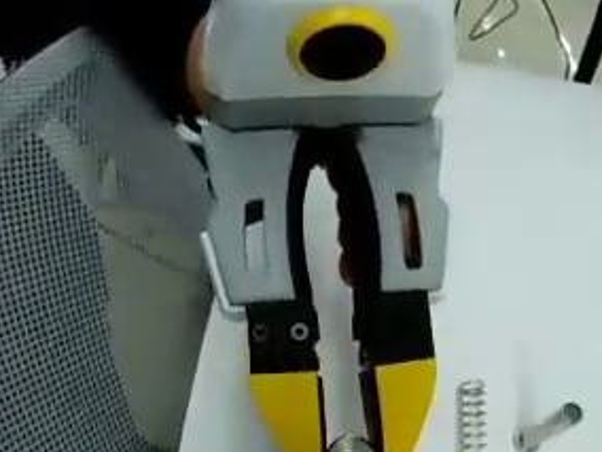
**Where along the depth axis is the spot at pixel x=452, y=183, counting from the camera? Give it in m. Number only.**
0.34

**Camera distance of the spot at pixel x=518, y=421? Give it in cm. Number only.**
22

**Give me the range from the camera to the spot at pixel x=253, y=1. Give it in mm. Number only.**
96

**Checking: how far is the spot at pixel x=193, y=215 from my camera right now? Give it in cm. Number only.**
32

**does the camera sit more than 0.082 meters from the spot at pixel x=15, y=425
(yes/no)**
yes

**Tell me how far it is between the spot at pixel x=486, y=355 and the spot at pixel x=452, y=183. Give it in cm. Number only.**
15

